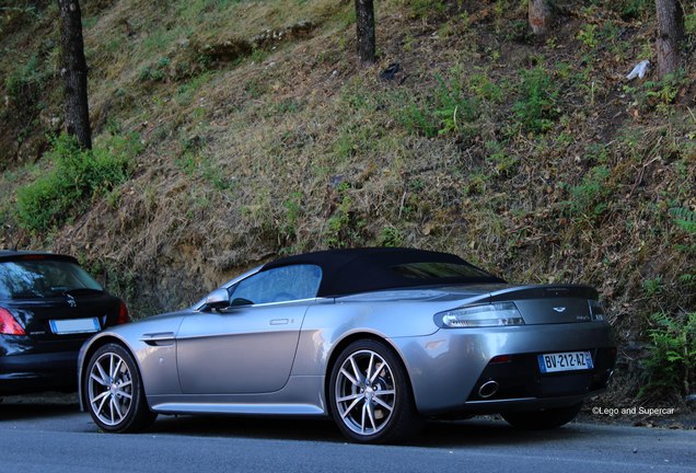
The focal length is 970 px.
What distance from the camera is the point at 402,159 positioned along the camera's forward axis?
40.4 feet

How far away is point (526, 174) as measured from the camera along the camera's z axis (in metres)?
11.2

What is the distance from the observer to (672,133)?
34.6ft

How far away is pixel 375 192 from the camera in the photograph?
11.9 meters

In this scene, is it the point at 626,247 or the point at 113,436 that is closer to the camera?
the point at 113,436

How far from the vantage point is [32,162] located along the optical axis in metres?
19.9

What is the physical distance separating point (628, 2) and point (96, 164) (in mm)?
8546

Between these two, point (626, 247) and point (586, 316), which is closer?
point (586, 316)

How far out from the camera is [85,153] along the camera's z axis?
623 inches

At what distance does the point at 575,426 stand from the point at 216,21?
46.7 ft

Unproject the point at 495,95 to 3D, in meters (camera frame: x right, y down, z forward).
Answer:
(1.92, -1.84, 12.65)

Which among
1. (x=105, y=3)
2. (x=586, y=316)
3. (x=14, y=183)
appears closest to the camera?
(x=586, y=316)

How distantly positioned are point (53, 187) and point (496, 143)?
25.5 feet

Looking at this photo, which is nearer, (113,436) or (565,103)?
(113,436)

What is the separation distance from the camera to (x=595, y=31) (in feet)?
43.9

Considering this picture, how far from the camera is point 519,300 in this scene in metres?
6.56

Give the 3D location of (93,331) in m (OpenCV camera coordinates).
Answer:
(-2.64, 0.98, 10.05)

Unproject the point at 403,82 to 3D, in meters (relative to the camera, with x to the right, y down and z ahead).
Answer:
(0.81, -2.25, 14.16)

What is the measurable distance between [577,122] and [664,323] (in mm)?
3983

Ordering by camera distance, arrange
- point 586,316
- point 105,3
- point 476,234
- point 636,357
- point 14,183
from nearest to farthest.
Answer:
point 586,316 < point 636,357 < point 476,234 < point 14,183 < point 105,3

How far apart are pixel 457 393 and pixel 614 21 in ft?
28.4

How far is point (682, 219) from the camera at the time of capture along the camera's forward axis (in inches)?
359

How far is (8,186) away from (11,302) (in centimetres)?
973
